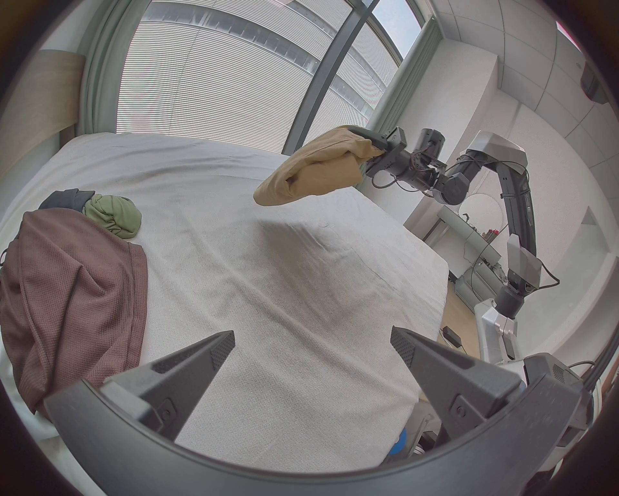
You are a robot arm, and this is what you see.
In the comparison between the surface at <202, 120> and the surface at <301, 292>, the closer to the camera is the surface at <301, 292>.
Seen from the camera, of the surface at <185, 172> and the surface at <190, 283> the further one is the surface at <185, 172>.
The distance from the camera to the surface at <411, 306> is 0.402 m.
